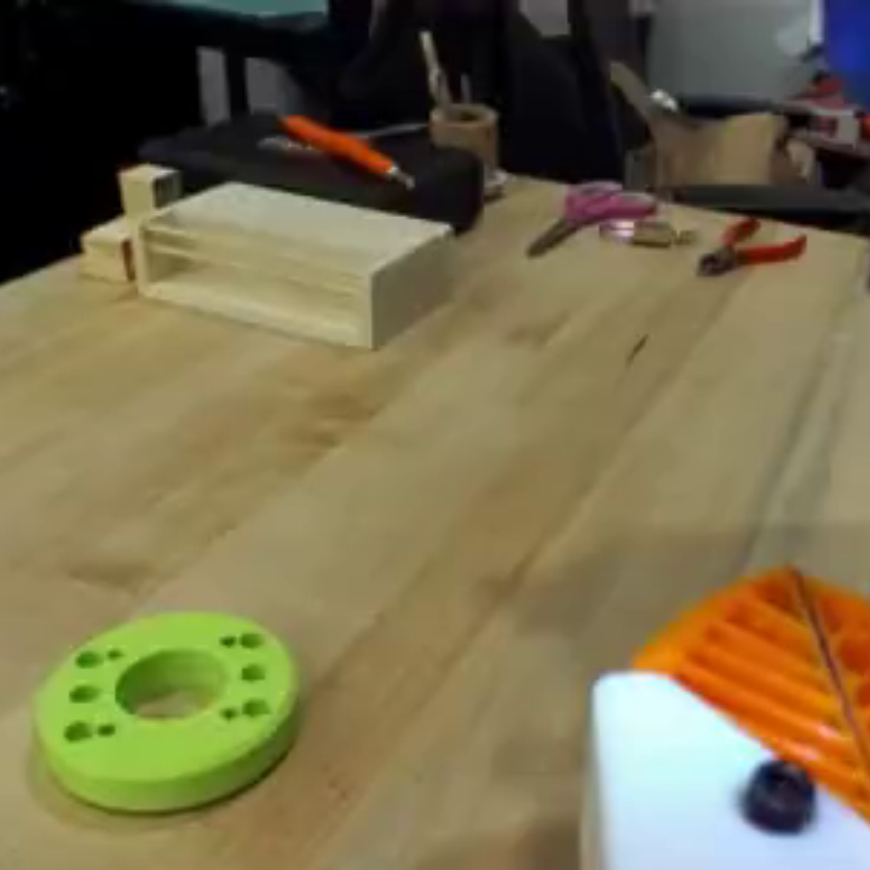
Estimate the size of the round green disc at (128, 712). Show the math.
Actual span ≈ 8.7 cm
Edge pixels: (36, 712), (295, 712)
Span in the image = 295 − 36 = 259 px
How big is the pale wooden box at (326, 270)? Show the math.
Actual span ≈ 21.2 cm
Edge pixels: (141, 233), (449, 295)
Span in the image = √((449 − 141)² + (295 − 233)²) = 314 px
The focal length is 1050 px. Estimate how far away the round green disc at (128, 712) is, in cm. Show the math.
Depth = focal length × actual span / span in the image = 1050 × 8.7 / 259 = 35.3 cm
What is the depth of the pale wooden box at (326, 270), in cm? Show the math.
Depth = focal length × actual span / span in the image = 1050 × 21.2 / 314 = 70.9 cm
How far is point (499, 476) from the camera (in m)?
0.55
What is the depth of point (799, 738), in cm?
12.4
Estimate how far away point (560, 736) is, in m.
0.39
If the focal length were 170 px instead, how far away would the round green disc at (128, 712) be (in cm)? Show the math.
Depth = focal length × actual span / span in the image = 170 × 8.7 / 259 = 5.7 cm
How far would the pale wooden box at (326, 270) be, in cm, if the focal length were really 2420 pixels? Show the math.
Depth = focal length × actual span / span in the image = 2420 × 21.2 / 314 = 163.4 cm
